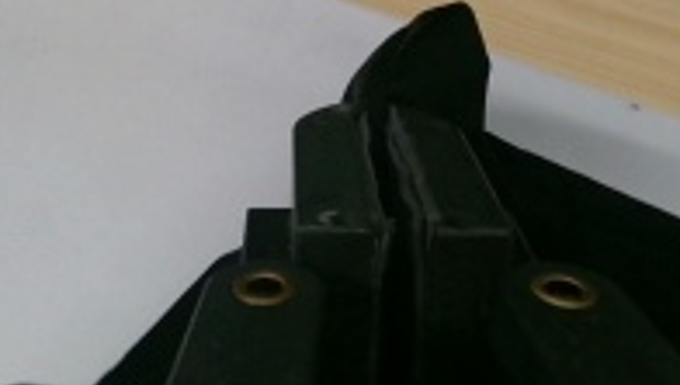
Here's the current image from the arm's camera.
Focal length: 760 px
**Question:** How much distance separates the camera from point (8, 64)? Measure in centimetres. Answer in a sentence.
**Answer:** From the lens, point (8, 64) is about 26.3 cm away.

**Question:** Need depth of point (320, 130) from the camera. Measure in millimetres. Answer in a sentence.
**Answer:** The distance between the lens and point (320, 130) is 105 mm.

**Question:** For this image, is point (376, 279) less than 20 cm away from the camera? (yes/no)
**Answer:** Yes.

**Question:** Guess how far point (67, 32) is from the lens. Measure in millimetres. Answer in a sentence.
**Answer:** The camera is separated from point (67, 32) by 267 mm.

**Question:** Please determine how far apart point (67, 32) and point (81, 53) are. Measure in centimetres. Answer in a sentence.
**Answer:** Going straight from point (67, 32) to point (81, 53) covers 1.3 cm.

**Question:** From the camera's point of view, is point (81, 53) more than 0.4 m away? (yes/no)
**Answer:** No.

